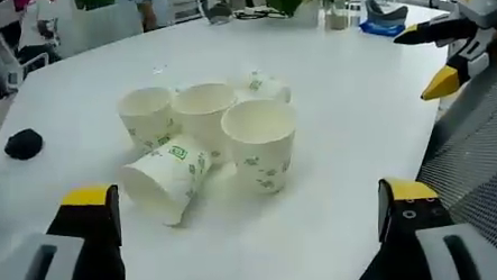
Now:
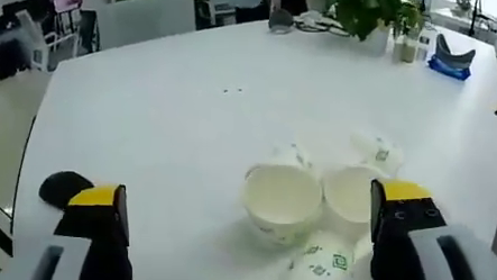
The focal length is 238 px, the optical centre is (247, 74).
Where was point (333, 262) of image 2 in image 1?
[170, 150]
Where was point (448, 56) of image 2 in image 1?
[379, 17]
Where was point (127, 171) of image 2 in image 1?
[68, 128]
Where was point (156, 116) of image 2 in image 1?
[97, 92]
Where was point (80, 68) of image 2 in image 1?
[45, 73]
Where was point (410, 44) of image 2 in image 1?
[340, 13]
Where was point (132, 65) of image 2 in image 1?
[87, 64]
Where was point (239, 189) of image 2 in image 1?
hidden
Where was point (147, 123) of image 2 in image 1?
[89, 97]
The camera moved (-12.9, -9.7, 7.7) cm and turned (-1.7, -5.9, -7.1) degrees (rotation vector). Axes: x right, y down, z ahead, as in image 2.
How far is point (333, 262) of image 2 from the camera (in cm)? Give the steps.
Match in image 1: (170, 150)
Lens distortion: too large to triangulate
Depth ≈ 14.2 cm
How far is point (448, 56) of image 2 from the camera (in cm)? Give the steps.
Match in image 1: (379, 17)
Lens distortion: too large to triangulate
Depth ≈ 59.1 cm
